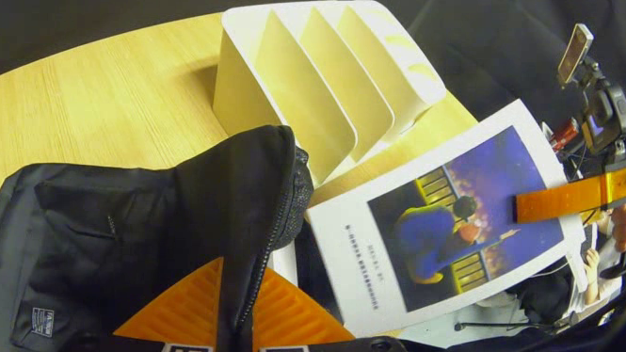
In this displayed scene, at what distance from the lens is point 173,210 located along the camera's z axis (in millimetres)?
278

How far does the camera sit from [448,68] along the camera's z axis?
105.8 centimetres

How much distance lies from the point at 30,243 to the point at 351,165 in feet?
1.501

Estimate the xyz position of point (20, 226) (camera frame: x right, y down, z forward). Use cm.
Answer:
(-29.1, 7.3, 19.7)

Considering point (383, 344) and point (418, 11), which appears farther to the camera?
point (418, 11)

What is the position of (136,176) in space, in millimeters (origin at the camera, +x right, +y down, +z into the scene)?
(-191, 4, 288)

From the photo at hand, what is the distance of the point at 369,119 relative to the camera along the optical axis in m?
0.427

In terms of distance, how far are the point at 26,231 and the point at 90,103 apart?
0.876ft

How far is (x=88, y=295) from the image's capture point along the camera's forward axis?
0.689 ft

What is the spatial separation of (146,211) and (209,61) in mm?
354

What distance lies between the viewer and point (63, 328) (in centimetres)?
17.8

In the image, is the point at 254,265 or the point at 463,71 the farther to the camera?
the point at 463,71

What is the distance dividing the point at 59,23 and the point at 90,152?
0.892ft

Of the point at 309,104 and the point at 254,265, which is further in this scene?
the point at 309,104

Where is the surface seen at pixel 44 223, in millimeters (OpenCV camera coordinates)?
(-268, 67, 216)

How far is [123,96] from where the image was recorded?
39.1 centimetres

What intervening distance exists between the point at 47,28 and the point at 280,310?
0.559 m

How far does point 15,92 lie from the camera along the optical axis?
0.998ft

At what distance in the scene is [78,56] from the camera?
1.253 feet

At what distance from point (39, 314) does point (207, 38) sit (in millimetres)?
592

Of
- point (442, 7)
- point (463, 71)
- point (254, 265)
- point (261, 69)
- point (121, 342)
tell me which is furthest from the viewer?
point (463, 71)

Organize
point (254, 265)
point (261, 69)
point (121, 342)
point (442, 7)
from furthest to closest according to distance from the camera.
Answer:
point (442, 7), point (261, 69), point (254, 265), point (121, 342)

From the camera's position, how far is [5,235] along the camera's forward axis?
180 millimetres
